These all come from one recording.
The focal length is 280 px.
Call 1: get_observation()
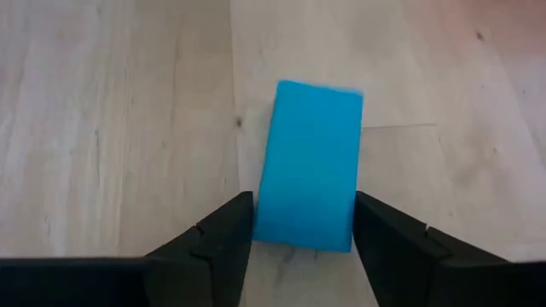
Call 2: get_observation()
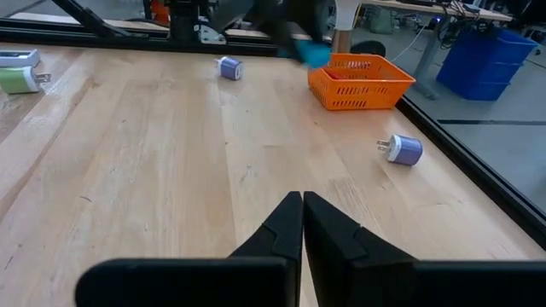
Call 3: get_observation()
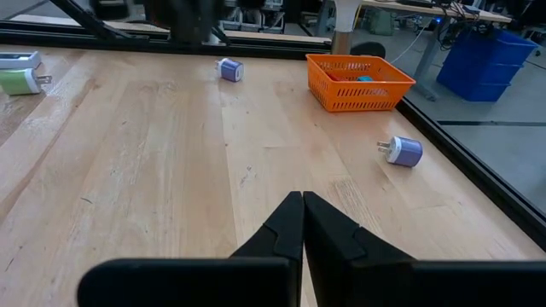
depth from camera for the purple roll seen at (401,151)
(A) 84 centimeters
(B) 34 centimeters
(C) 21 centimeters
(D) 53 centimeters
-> B
